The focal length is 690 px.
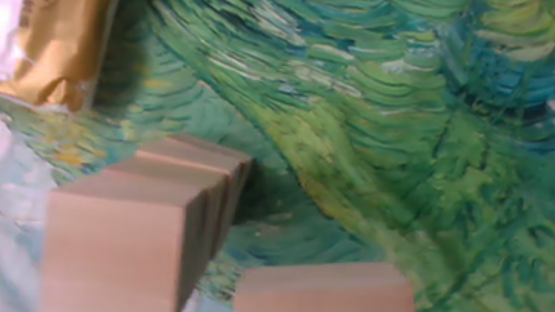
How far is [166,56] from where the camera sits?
1.781ft

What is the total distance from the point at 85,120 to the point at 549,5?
1.209ft

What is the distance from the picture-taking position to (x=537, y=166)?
532mm

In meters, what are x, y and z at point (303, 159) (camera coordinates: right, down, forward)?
(0.020, 0.002, 0.543)

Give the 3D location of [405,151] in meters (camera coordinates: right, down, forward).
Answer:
(0.100, -0.004, 0.539)

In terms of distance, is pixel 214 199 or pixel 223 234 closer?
pixel 214 199

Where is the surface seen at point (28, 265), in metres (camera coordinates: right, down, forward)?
(-0.194, 0.086, 0.564)

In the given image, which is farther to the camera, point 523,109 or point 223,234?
point 523,109

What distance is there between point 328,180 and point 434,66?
0.121 m

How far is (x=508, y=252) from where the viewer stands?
54.0cm

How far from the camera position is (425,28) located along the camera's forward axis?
0.527 metres

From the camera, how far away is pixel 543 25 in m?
0.523

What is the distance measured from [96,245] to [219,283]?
0.815 feet

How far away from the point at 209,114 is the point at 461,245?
224 mm

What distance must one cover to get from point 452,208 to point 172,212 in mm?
291

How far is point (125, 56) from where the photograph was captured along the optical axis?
1.788 ft

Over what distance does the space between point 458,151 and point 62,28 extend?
11.94 inches

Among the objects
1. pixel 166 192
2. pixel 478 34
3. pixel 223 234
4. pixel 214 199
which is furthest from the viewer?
pixel 478 34

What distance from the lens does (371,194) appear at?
0.541 meters

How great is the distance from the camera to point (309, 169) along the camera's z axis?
543 millimetres

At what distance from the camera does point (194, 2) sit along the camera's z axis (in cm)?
53.8

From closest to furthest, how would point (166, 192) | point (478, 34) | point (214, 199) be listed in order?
point (166, 192), point (214, 199), point (478, 34)
